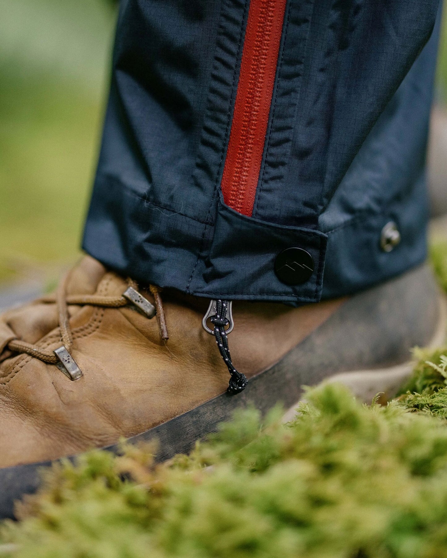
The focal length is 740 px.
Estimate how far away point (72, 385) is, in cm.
32.6
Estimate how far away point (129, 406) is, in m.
0.327
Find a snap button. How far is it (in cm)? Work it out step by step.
Position in the image: (294, 266)
Endpoints: (275, 272), (313, 260)
Size in pixels = √((313 - 275)² + (272 - 260)²) = 40 px
Actual size ≈ 1.8 cm
Depth = focal length × actual size / size in pixels = 740 × 1.8 / 40 = 33.3 cm
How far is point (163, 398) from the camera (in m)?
0.333
